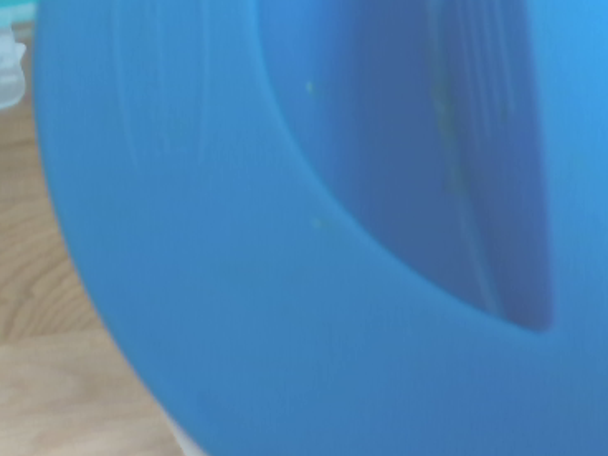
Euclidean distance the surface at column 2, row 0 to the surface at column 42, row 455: 149 millimetres
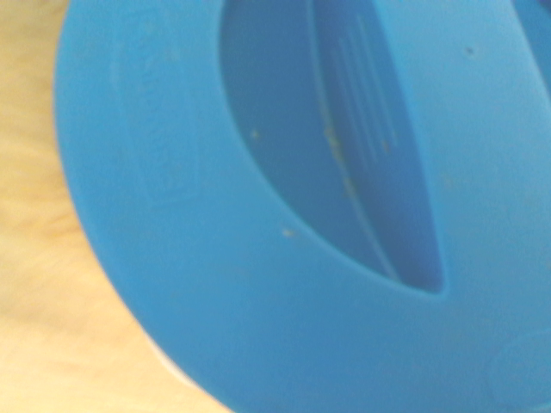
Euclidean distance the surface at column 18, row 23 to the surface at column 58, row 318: 206 millimetres
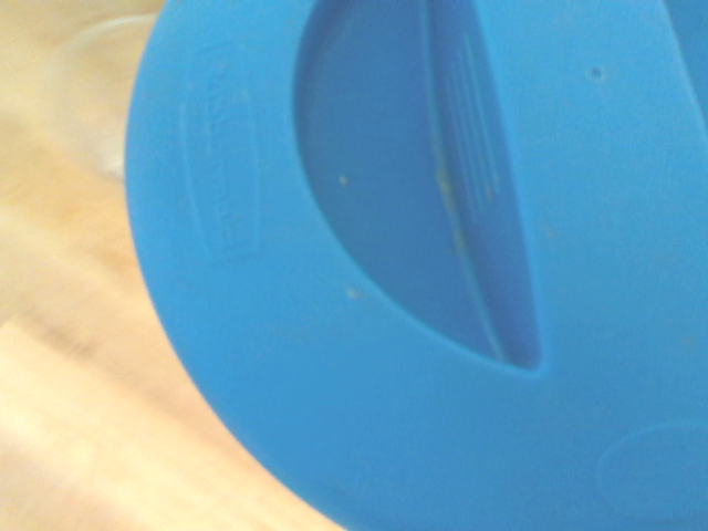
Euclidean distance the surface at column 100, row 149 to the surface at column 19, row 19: 102 millimetres
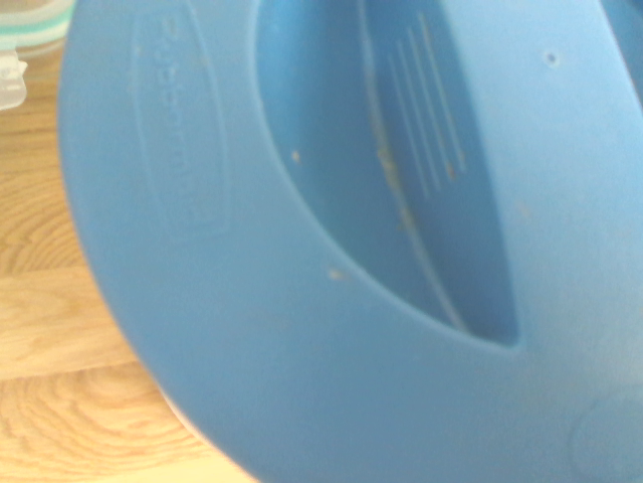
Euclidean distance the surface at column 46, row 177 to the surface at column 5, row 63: 58 millimetres
